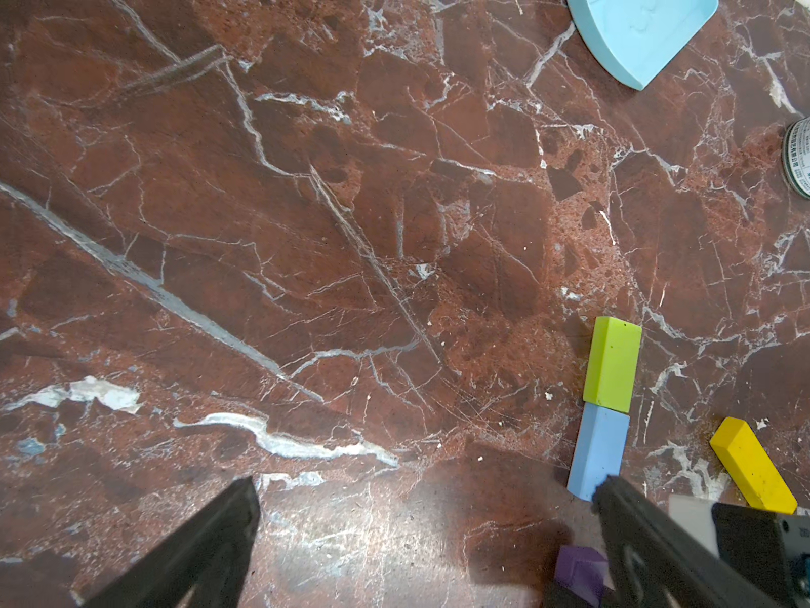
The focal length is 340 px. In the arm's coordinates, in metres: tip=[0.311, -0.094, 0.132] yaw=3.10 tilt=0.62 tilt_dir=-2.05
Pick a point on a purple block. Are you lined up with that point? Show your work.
Purple block: pixel (583, 566)
Where the gripper would land, going straight down: (373, 406)
Error right in the picture ≈ 0.133 m
Error up in the picture ≈ -0.101 m
Picture right, in the arm's axes = (cos(yaw), sin(yaw)) = (cos(3.10), sin(3.10)) = (-0.999, 0.042)
Picture up, in the arm's axes = (-sin(yaw), cos(yaw)) = (-0.042, -0.999)
Move = error right × picture right + error up × picture up = 0.133 × (-0.999, 0.042) + (-0.101) × (-0.042, -0.999) = (-0.129, 0.106) m
Goal = tip + move = (0.311, -0.094) + (-0.129, 0.106) = (0.182, 0.012) m
Length of the move = √((-0.129)² + 0.106²) = 0.167 m
Lined up (within 0.02 m)? 0.167 ≥ 0.02, so no
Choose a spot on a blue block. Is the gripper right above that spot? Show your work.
Blue block: pixel (597, 461)
Where the gripper would land, going straight down: (373, 406)
Error right in the picture ≈ 0.152 m
Error up in the picture ≈ -0.042 m
Picture right, in the arm's axes = (cos(yaw), sin(yaw)) = (cos(3.10), sin(3.10)) = (-0.999, 0.042)
Picture up, in the arm's axes = (-sin(yaw), cos(yaw)) = (-0.042, -0.999)
Move = error right × picture right + error up × picture up = 0.152 × (-0.999, 0.042) + (-0.042) × (-0.042, -0.999) = (-0.150, 0.048) m
Goal = tip + move = (0.311, -0.094) + (-0.150, 0.048) = (0.161, -0.046) m
Length of the move = √((-0.150)² + 0.048²) = 0.157 m
Lined up (within 0.02 m)? 0.157 ≥ 0.02, so no
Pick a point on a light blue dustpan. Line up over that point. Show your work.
Light blue dustpan: pixel (634, 32)
Where the gripper would land, going straight down: (373, 406)
Error right in the picture ≈ 0.211 m
Error up in the picture ≈ 0.271 m
Picture right, in the arm's axes = (cos(yaw), sin(yaw)) = (cos(3.10), sin(3.10)) = (-0.999, 0.042)
Picture up, in the arm's axes = (-sin(yaw), cos(yaw)) = (-0.042, -0.999)
Move = error right × picture right + error up × picture up = 0.211 × (-0.999, 0.042) + 0.271 × (-0.042, -0.999) = (-0.222, -0.262) m
Goal = tip + move = (0.311, -0.094) + (-0.222, -0.262) = (0.089, -0.356) m
Length of the move = √((-0.222)² + (-0.262)²) = 0.343 m
Lined up before the move (within 0.02 m)? 0.343 ≥ 0.02, so no
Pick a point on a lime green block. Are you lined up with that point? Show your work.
Lime green block: pixel (617, 336)
Where the gripper would land, going straight down: (373, 406)
Error right in the picture ≈ 0.173 m
Error up in the picture ≈ 0.039 m
Picture right, in the arm's axes = (cos(yaw), sin(yaw)) = (cos(3.10), sin(3.10)) = (-0.999, 0.042)
Picture up, in the arm's axes = (-sin(yaw), cos(yaw)) = (-0.042, -0.999)
Move = error right × picture right + error up × picture up = 0.173 × (-0.999, 0.042) + 0.039 × (-0.042, -0.999) = (-0.174, -0.032) m
Goal = tip + move = (0.311, -0.094) + (-0.174, -0.032) = (0.137, -0.126) m
Length of the move = √((-0.174)² + (-0.032)²) = 0.177 m
Lined up (within 0.02 m)? 0.177 ≥ 0.02, so no
